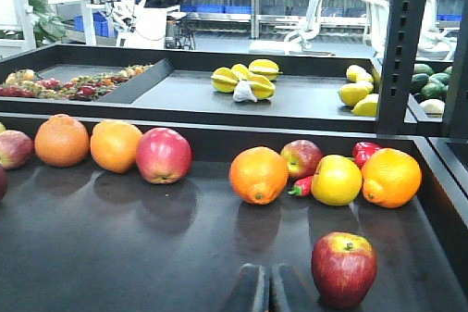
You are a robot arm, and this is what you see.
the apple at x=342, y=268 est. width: 7.1 cm.
